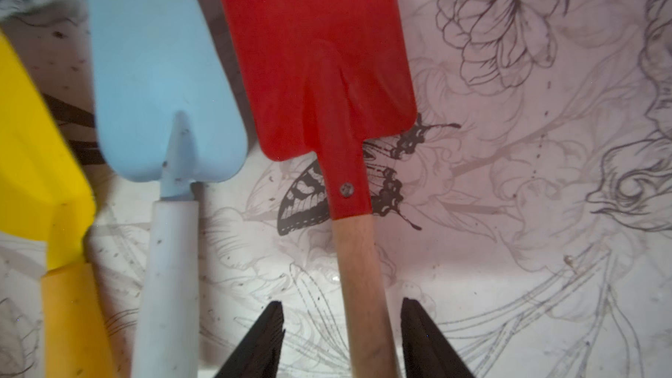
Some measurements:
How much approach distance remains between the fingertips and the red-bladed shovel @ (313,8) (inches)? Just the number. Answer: 2.0
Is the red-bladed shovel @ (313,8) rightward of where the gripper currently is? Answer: no
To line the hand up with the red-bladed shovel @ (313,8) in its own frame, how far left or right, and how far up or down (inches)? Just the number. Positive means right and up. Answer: (-0.5, 3.9)
